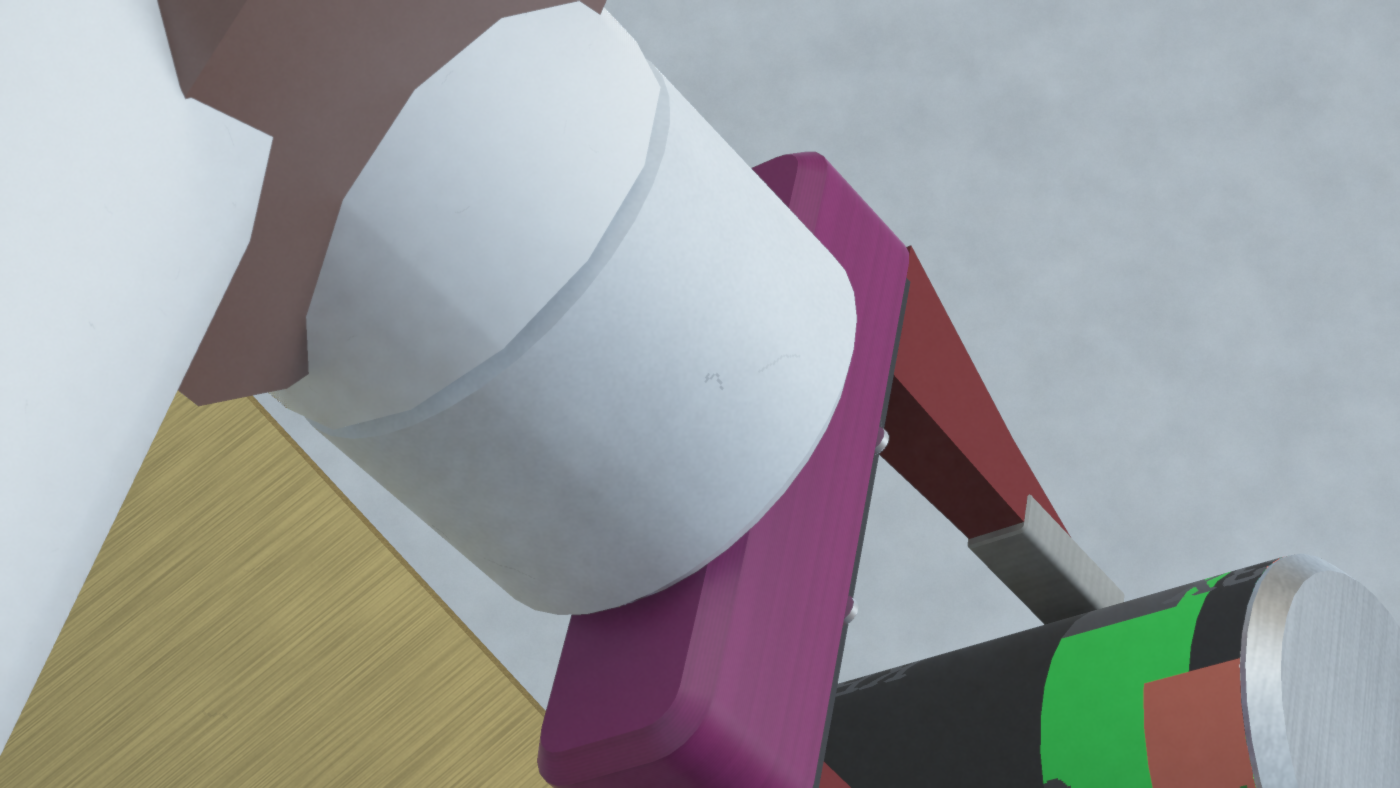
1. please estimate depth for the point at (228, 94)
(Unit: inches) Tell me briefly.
Somewhere near 11.4 inches.
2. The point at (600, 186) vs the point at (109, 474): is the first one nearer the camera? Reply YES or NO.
NO
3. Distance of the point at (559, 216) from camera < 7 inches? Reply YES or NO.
NO
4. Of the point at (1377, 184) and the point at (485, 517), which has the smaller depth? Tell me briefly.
The point at (485, 517) is closer to the camera.
